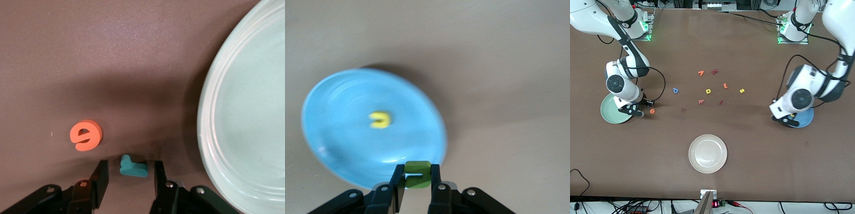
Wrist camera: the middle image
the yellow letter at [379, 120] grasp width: 27 millimetres
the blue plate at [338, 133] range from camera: 259 millimetres
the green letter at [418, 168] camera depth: 148 millimetres
